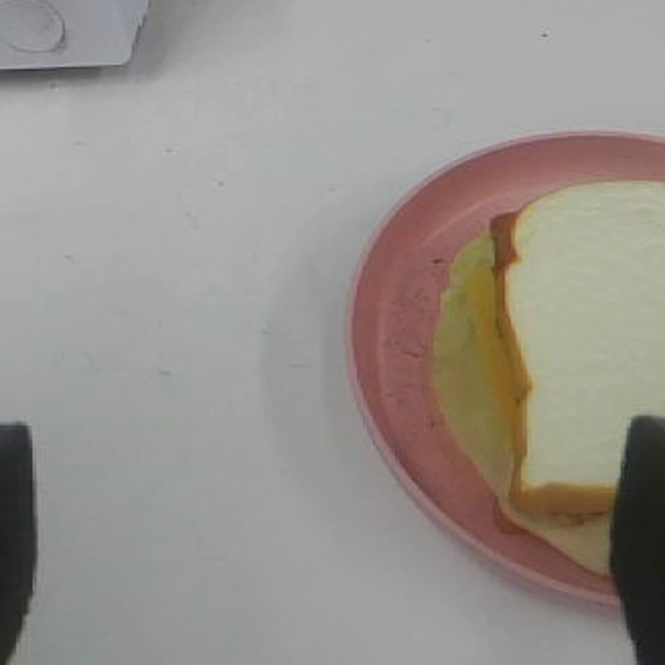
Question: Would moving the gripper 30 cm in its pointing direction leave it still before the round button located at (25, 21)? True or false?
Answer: true

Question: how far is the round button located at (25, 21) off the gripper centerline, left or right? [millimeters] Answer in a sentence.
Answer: Measured sideways from the fingers, the position of the round button located at (25, 21) is 140 mm left.

